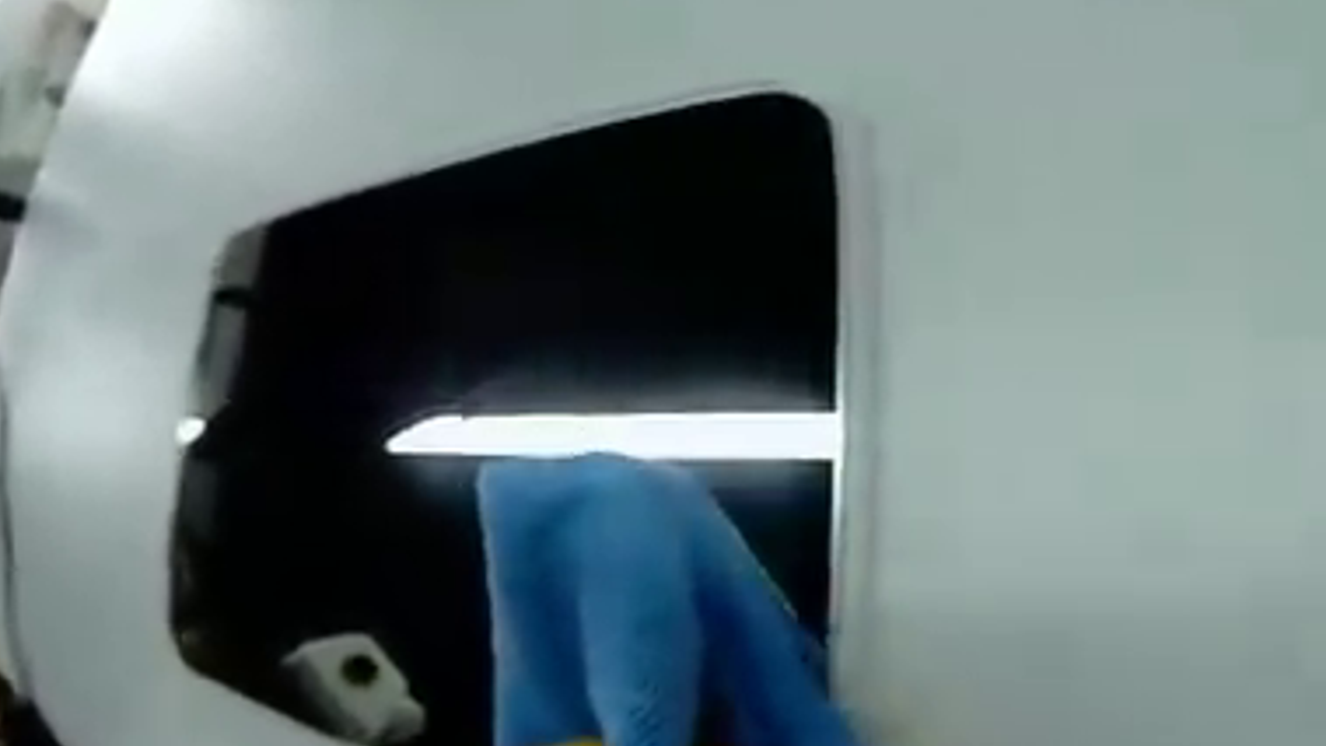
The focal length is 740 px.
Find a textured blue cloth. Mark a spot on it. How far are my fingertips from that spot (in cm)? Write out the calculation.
Where the fingertips would meet: at (670, 716), depth ≈ 12.8 cm
Textured blue cloth: at (649, 628), depth ≈ 11.1 cm
Forward = object depth - fingertip depth = 11.1 - 12.8 = -1.7 cm
Right of the fingertips ≈ -0.5 cm
Down from the fingertips ≈ -2.2 cm
Total distance = sqrt(forward^2 + right^2 + down^2) = sqrt((-1.7)^2 + (-0.5)^2 + (-2.2)^2) = 2.8 cm
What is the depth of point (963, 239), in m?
0.13
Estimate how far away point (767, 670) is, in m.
0.11
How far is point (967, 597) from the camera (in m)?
0.12
